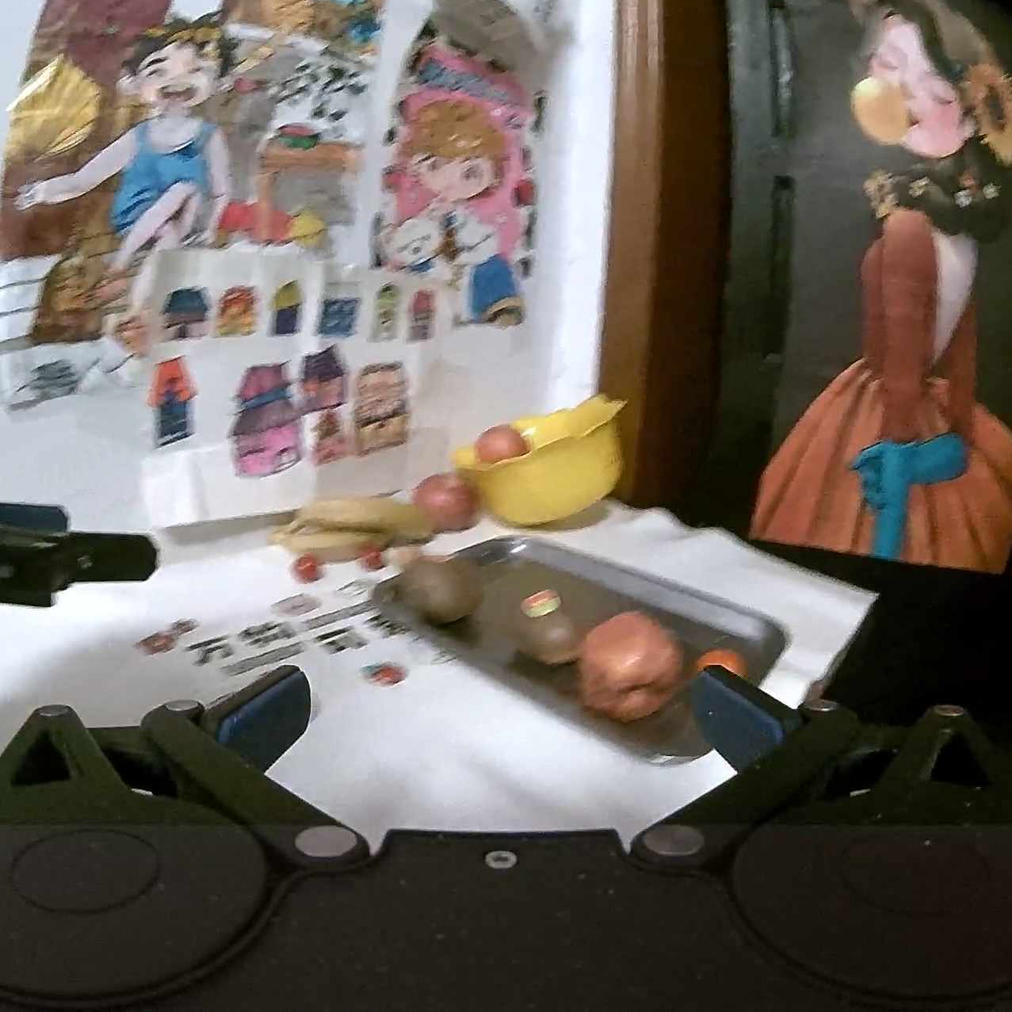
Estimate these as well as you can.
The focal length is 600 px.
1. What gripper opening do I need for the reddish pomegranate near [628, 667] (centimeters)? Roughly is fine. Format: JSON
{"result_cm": 7}
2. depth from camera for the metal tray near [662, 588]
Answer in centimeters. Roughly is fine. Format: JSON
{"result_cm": 52}
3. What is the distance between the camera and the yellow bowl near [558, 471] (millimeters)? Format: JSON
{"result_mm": 640}
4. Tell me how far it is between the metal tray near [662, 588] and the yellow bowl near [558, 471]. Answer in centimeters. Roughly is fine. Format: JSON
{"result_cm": 19}
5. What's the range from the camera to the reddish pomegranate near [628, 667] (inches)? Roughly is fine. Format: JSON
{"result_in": 13}
